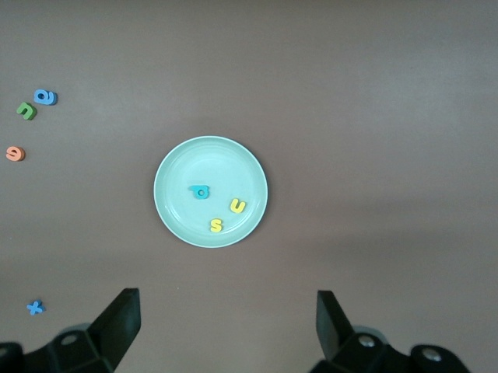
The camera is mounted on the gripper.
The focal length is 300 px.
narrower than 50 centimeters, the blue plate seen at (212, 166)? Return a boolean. True
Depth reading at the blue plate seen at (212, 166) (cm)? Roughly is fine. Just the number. 54
